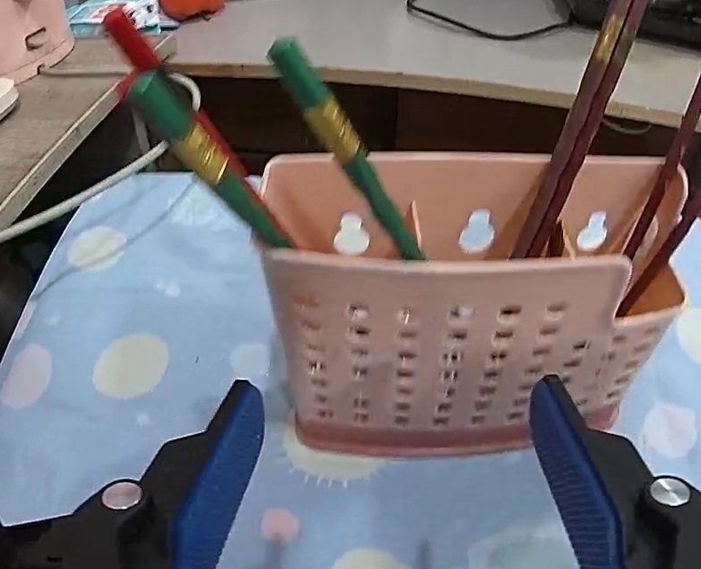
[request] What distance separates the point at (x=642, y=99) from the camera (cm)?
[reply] Somewhere near 49.7 cm.
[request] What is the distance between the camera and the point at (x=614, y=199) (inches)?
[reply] Depth: 9.2 in.
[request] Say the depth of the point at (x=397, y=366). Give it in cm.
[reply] I'd estimate 22.7 cm.
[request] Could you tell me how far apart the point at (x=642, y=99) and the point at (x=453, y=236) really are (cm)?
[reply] Looks like 39.7 cm.
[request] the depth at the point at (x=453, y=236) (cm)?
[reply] Close to 25.3 cm.
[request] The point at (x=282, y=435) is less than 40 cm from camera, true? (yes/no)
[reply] yes
